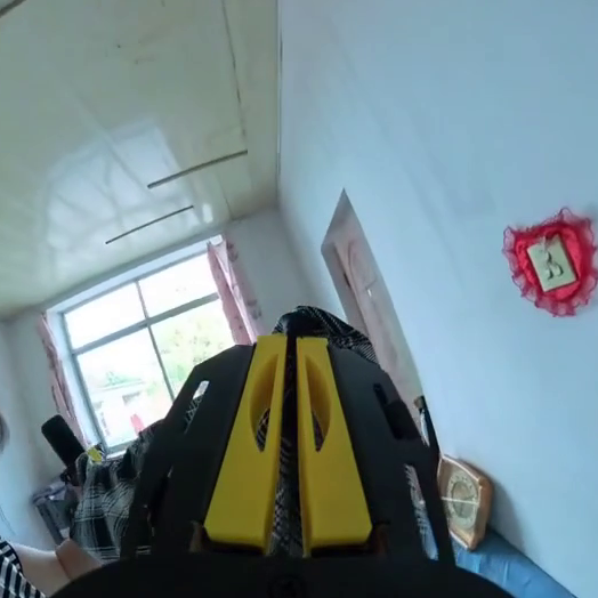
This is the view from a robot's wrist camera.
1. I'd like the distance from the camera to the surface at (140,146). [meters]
1.59
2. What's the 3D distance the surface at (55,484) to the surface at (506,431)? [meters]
4.11
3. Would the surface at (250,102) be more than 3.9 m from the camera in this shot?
no
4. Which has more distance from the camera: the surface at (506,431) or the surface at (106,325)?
surface at (106,325)
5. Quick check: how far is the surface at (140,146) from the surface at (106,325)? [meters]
2.28
